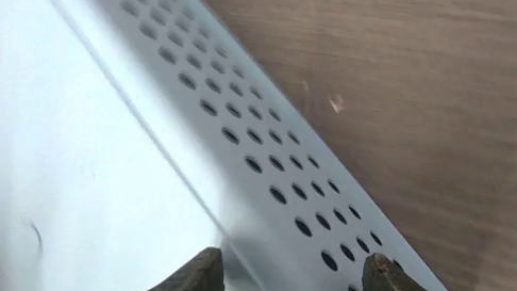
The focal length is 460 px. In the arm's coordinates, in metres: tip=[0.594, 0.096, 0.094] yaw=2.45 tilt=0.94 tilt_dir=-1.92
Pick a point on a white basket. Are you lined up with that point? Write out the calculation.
White basket: pixel (92, 147)
Going straight down, the gripper lands at: (291, 262)
Error right in the image: about -0.080 m
Error up in the image: about 0.040 m
Image right, in the arm's axes = (cos(yaw), sin(yaw)) = (cos(2.45), sin(2.45)) = (-0.770, 0.638)
Image up, in the arm's axes = (-sin(yaw), cos(yaw)) = (-0.638, -0.770)
Move = error right * image right + error up * image up = -0.080 * (-0.770, 0.638) + 0.040 * (-0.638, -0.770) = (0.036, -0.082) m
New position = tip + move = (0.594, 0.096) + (0.036, -0.082) = (0.630, 0.014) m
Distance to move = sqrt(0.036^2 + (-0.082)^2) = 0.090 m
Lined up (within 0.02 m)? 0.090 >= 0.02, so no
